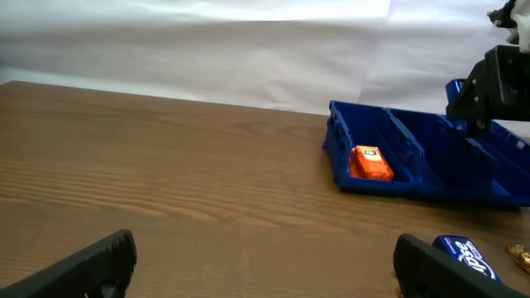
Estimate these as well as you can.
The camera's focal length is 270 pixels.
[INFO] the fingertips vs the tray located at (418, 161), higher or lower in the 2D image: lower
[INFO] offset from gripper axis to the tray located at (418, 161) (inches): 8 right, then 4 down
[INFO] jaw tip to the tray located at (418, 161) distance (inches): 13
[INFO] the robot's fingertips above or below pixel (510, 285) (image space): above
